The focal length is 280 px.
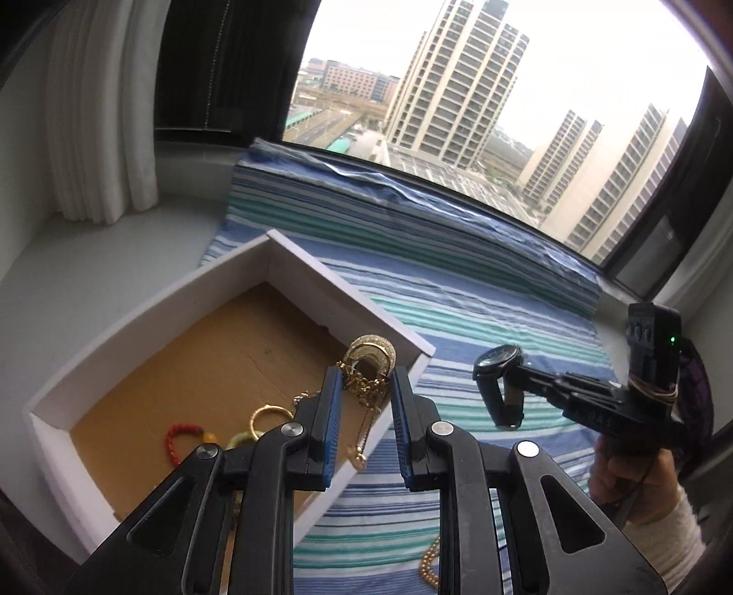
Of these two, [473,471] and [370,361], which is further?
[370,361]

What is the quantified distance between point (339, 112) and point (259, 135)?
208mm

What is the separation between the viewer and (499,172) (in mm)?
701

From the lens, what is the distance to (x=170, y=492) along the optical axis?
44 millimetres

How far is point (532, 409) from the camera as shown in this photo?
483mm

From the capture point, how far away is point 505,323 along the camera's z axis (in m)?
0.631

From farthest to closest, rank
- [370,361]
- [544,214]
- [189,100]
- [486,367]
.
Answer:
[544,214], [189,100], [486,367], [370,361]

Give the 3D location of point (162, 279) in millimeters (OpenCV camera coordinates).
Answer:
(-368, -44, 419)

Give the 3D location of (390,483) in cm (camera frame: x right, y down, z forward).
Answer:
(3.5, 24.6, 33.1)

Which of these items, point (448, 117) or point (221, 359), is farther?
point (448, 117)

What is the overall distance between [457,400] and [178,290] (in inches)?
18.39

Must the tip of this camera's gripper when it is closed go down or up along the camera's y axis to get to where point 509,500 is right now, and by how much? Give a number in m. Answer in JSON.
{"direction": "down", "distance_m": 0.016}

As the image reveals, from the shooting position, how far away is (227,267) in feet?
1.238

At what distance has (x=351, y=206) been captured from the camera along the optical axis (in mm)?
593

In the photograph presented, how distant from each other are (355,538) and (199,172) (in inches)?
29.59

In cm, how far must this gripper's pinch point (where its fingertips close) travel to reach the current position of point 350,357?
1.1

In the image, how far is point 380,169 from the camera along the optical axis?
661 mm

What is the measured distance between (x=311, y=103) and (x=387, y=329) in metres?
0.587

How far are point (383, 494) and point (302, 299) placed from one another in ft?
1.074

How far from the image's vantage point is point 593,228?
31.39 inches

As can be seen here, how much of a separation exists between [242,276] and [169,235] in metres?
0.250

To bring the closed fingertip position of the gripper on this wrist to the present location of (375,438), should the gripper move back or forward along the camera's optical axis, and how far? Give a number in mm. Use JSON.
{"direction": "forward", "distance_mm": 150}

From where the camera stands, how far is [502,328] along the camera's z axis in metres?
0.613

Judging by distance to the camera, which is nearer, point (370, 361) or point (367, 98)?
point (370, 361)

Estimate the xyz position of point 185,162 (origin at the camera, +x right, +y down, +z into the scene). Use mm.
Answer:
(-415, -328, 502)

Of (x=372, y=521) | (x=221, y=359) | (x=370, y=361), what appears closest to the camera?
(x=370, y=361)

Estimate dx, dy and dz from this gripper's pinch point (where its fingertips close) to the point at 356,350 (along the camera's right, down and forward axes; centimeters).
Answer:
(-0.3, -1.3, 0.3)
